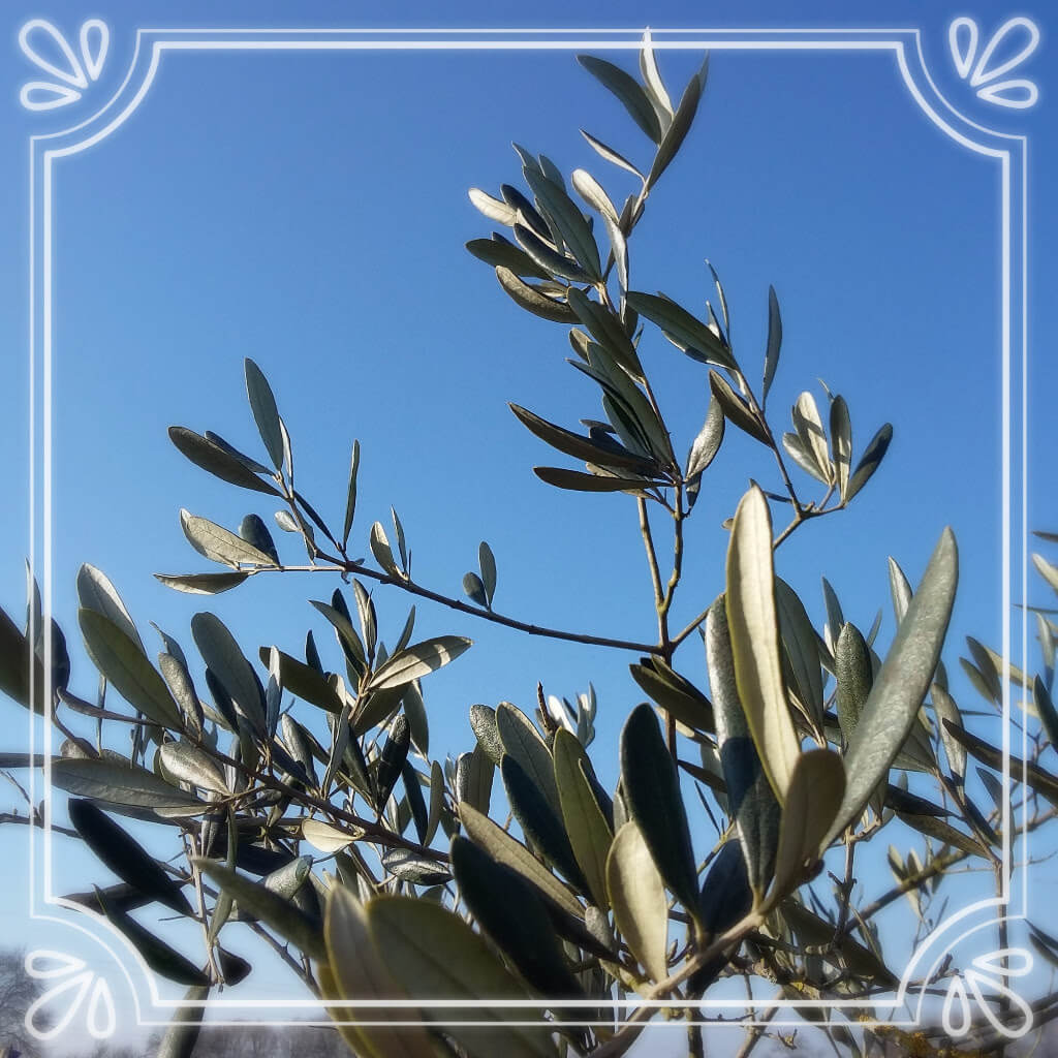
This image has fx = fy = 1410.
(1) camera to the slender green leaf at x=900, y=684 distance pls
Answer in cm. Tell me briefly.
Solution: The depth is 24.9 centimeters.
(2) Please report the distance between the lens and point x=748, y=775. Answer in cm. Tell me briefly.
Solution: It's 27.0 centimeters away.
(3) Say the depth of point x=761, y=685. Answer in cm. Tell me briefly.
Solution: 24.2 centimeters, roughly.
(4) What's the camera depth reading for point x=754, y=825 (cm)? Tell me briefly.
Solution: Its depth is about 26.2 centimeters.
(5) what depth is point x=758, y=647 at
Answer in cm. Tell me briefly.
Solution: 24.2 centimeters or so.
